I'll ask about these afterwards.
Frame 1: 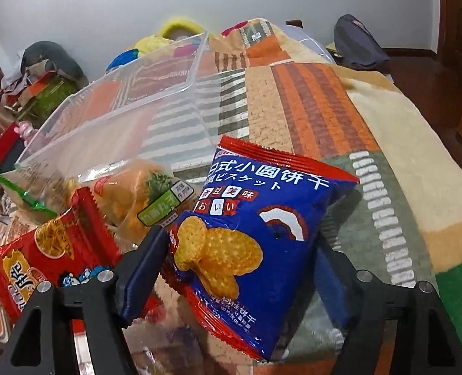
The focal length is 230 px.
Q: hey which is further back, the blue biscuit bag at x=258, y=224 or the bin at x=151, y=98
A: bin
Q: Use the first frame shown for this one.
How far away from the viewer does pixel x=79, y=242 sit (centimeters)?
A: 10.5
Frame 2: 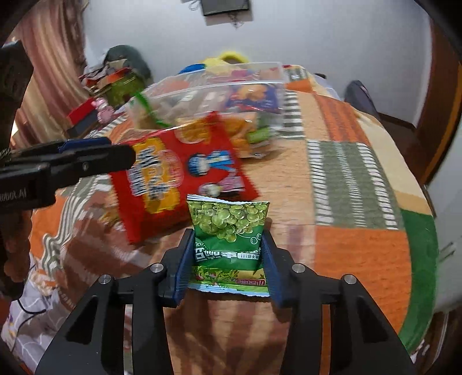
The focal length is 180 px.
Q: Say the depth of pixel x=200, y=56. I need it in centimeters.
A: 127.9
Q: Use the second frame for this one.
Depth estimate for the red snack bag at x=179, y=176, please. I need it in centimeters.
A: 13.2
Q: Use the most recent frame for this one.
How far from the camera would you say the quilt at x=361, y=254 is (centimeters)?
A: 9.6
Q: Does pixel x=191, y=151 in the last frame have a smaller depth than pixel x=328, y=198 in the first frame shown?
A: No.
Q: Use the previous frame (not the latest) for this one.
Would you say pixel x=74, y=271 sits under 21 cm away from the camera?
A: Yes.
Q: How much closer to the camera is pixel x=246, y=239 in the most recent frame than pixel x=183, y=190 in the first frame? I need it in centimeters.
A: 4.0
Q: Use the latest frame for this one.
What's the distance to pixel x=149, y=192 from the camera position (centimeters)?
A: 12.8
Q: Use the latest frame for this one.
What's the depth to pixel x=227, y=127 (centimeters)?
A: 16.8
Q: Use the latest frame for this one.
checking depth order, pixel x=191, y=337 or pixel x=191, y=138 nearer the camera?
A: pixel x=191, y=337
